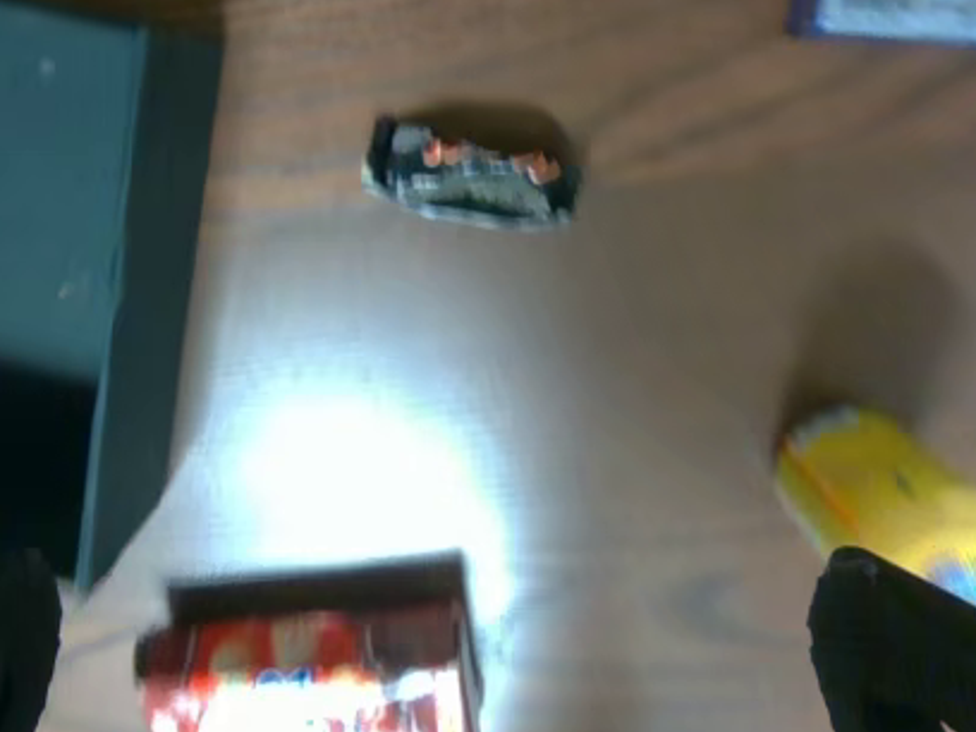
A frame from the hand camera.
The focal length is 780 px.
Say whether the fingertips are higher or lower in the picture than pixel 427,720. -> Higher
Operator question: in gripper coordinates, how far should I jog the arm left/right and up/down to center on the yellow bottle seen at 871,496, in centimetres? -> 15.1 cm to the right, 9.3 cm down
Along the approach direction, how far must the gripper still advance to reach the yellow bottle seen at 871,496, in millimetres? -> Approximately 146 mm
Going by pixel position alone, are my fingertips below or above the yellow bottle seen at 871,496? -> Below
